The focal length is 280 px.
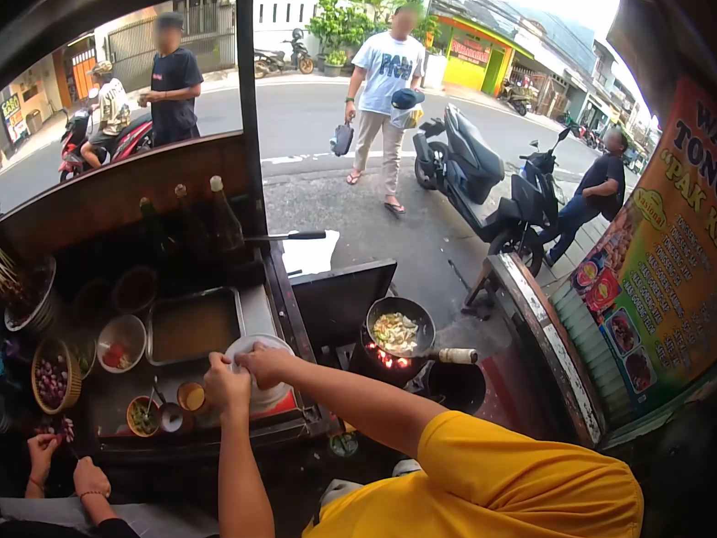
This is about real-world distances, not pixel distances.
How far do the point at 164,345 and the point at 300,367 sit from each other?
36.8 centimetres

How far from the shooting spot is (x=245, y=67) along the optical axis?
371mm

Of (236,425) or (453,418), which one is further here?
(236,425)

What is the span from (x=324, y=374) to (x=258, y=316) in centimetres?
32.8

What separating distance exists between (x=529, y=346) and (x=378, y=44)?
2299 millimetres

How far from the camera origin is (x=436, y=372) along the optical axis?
7.729 ft

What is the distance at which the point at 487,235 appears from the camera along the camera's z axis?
6.897 feet

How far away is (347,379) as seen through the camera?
37.0 cm

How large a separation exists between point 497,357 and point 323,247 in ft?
4.44

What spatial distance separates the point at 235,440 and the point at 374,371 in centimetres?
61.8

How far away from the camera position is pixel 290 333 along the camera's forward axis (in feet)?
2.08

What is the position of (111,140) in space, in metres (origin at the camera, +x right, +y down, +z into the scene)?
(-2.012, -1.103, 1.471)

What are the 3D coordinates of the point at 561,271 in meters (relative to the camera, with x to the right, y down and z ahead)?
(1.985, 0.010, 2.208)

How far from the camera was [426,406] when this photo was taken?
311mm

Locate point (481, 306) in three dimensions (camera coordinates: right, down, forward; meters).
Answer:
(0.877, 0.256, 1.846)

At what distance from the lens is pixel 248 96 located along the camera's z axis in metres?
0.42

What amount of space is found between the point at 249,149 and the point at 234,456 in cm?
56.5

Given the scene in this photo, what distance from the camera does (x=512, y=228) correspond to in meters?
1.93

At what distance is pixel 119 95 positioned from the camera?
129.1 cm
